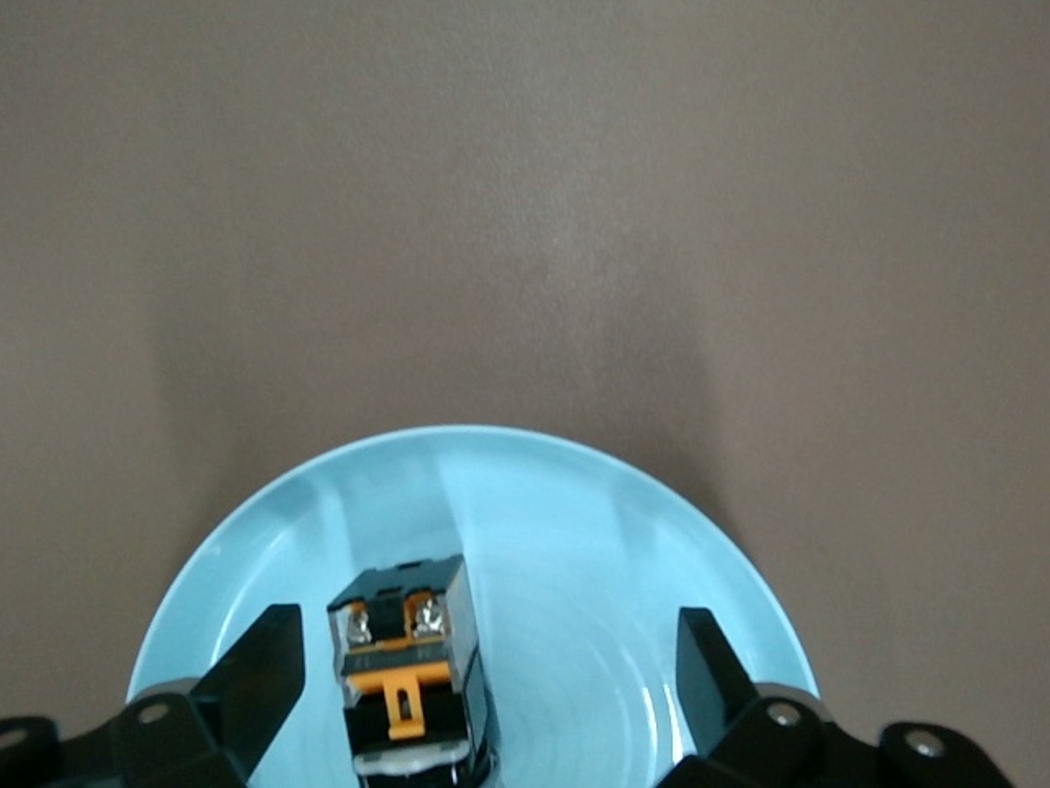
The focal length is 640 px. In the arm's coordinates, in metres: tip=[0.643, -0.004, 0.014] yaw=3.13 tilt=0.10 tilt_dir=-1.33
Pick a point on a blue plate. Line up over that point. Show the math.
Blue plate: pixel (584, 554)
Going straight down, the gripper lands at: (495, 621)
Offset right in the picture ≈ 0.025 m
Offset up in the picture ≈ 0.019 m
Picture right, in the arm's axes = (cos(yaw), sin(yaw)) = (cos(3.13), sin(3.13)) = (-1.000, 0.012)
Picture up, in the arm's axes = (-sin(yaw), cos(yaw)) = (-0.012, -1.000)
Move = offset right · picture right + offset up · picture up = 0.025 · (-1.000, 0.012) + 0.019 · (-0.012, -1.000) = (-0.025, -0.019) m
New position = tip + move = (0.643, -0.004) + (-0.025, -0.019) = (0.618, -0.023) m
Distance to move = √((-0.025)² + (-0.019)²) = 0.031 m
Already lined up (within 0.02 m)? 0.031 ≥ 0.02, so no
